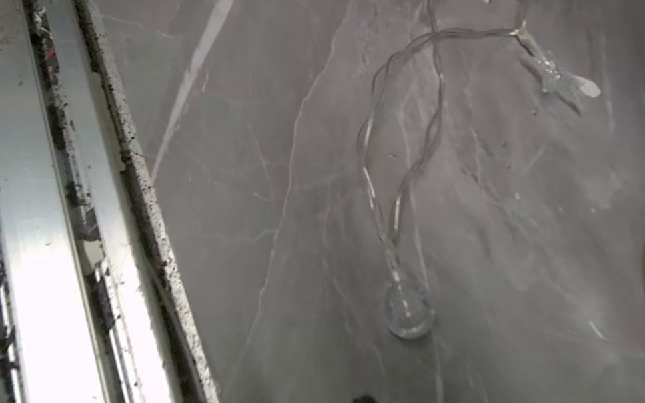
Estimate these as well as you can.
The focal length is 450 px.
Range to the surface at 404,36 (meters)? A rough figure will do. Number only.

0.20

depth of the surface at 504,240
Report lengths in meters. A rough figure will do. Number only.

0.17

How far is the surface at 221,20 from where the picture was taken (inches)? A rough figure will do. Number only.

7

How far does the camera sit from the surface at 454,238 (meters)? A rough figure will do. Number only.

0.17

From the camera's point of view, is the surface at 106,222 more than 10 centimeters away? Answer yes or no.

yes

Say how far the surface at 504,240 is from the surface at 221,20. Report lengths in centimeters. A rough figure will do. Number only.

14

